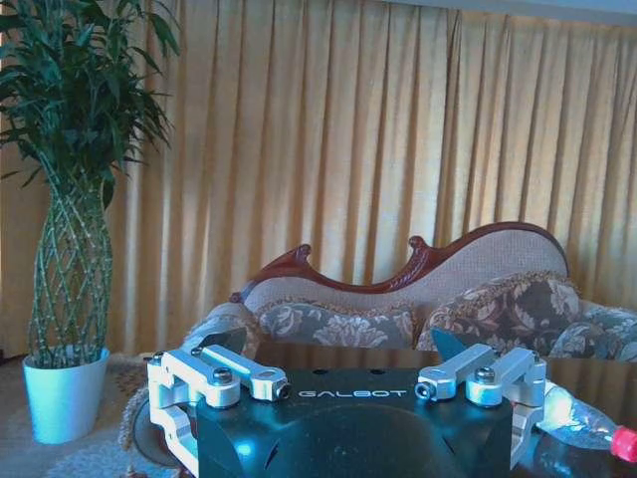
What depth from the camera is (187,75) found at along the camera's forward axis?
2.323 m

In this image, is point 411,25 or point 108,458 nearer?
point 108,458

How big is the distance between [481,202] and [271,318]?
1.643m

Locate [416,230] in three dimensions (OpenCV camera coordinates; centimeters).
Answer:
(59.6, -8.1, 245.6)

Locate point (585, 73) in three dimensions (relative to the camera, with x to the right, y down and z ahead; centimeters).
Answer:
(169.9, -109.4, 250.6)

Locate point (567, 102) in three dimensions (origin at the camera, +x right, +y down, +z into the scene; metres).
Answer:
(1.588, -0.911, 2.511)

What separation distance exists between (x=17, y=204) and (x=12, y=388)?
1.040 m

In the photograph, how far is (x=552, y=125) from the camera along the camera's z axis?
251.6 centimetres

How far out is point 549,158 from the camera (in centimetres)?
253.0

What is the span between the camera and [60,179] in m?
1.641

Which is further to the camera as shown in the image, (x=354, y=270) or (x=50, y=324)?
(x=354, y=270)

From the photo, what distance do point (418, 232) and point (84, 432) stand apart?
2026 mm

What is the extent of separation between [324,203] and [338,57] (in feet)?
2.916

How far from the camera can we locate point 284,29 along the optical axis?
2341 mm

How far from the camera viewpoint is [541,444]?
1.559ft

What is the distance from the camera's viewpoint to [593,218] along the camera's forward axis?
257.6 centimetres

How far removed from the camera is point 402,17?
2377mm

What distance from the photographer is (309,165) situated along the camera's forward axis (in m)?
2.413

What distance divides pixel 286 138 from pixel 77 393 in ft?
5.564

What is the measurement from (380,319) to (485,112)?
159.8 centimetres

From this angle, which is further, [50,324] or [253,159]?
[253,159]
